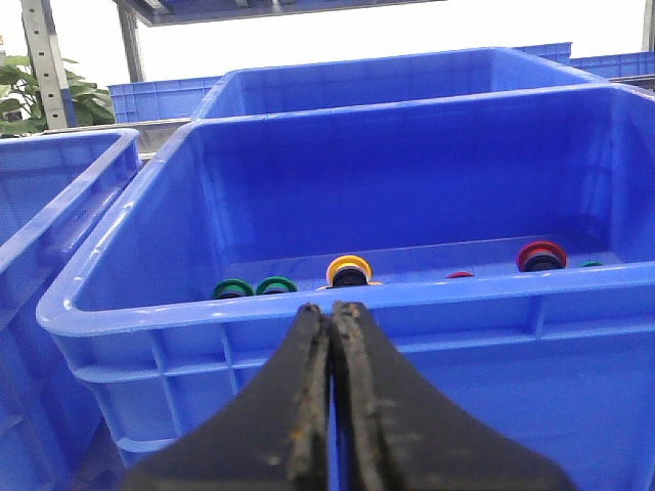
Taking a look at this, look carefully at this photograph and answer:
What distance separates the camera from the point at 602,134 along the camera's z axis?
19.55 inches

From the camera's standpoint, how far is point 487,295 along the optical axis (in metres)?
0.201

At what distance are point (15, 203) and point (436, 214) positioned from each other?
42.6cm

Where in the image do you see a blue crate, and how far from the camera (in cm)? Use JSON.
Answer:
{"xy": [430, 316], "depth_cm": 21.2}

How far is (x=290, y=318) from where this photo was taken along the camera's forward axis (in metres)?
0.207

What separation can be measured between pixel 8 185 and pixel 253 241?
242 millimetres

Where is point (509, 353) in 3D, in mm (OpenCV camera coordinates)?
(81, 58, 226)

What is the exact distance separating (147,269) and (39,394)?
3.55 inches

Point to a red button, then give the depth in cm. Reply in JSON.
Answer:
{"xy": [541, 255], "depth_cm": 41.0}

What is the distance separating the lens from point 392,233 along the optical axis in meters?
0.540

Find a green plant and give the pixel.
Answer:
(86, 104)

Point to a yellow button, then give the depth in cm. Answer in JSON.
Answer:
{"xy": [348, 270], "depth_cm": 41.9}

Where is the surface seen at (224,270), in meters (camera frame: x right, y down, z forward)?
(-0.109, 0.050, 0.528)

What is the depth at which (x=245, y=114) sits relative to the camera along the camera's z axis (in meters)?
0.791

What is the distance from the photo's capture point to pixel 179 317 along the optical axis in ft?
0.666

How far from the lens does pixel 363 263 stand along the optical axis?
42.9 cm

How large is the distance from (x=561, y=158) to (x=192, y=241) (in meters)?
0.370

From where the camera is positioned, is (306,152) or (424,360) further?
(306,152)

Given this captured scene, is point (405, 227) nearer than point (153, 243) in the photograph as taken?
No

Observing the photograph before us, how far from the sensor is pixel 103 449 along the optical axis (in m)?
0.328

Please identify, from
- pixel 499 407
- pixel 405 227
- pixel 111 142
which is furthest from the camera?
pixel 405 227
